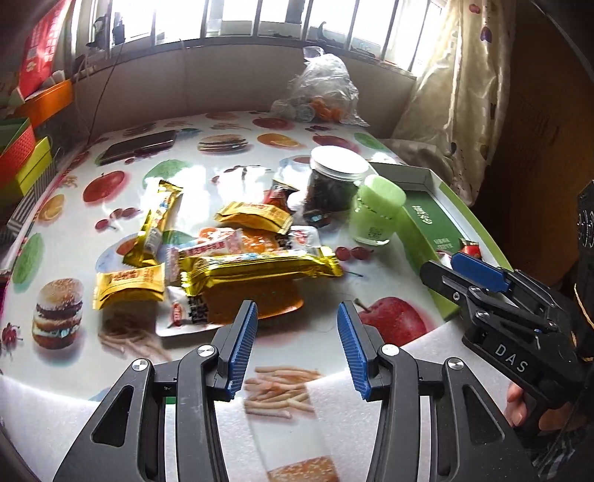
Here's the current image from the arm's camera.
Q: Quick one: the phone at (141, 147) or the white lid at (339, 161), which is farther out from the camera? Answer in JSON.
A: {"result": "phone"}
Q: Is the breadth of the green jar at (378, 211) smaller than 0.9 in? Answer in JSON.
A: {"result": false}
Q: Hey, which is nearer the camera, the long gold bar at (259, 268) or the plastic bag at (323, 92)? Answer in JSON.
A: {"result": "long gold bar"}
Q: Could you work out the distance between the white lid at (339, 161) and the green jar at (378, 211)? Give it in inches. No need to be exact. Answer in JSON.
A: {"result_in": 3}
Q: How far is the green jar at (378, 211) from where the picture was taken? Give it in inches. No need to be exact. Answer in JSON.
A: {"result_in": 8}
